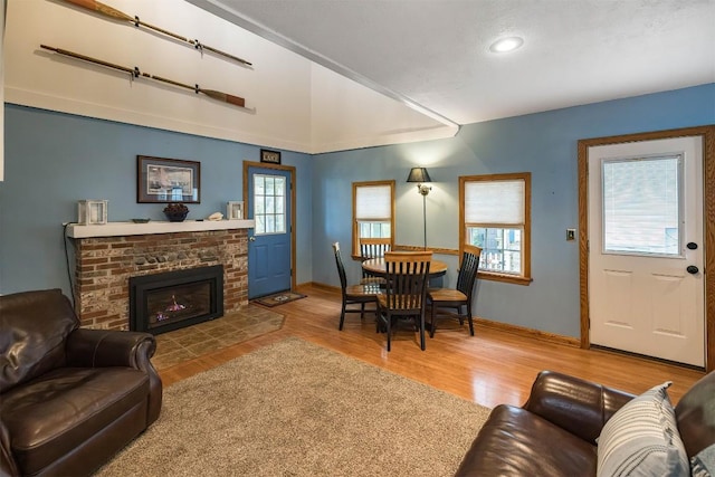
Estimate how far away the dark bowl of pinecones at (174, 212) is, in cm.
407.4
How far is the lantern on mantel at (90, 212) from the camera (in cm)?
344.1
